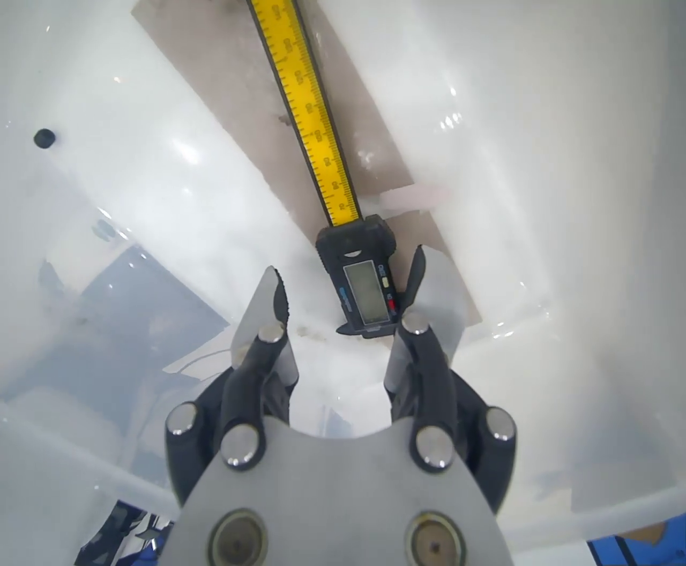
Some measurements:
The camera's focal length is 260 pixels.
Between the spot at pixel <330, 403> and the spot at pixel <168, 72>, which is nearer the lens?
Options: the spot at pixel <168, 72> | the spot at pixel <330, 403>
the spot at pixel <168, 72>
For this image, is the camera closer to the spot at pixel <297, 170> or not, when compared with the spot at pixel <252, 241>?
Options: Yes | No
Yes
distance from camera to the spot at pixel <122, 149>?
Options: 9.0 inches | 4.5 inches | 2.3 inches
4.5 inches
Give me the range from the camera to the spot at pixel <434, 112>.
Options: 2.7 inches | 4.0 inches
4.0 inches
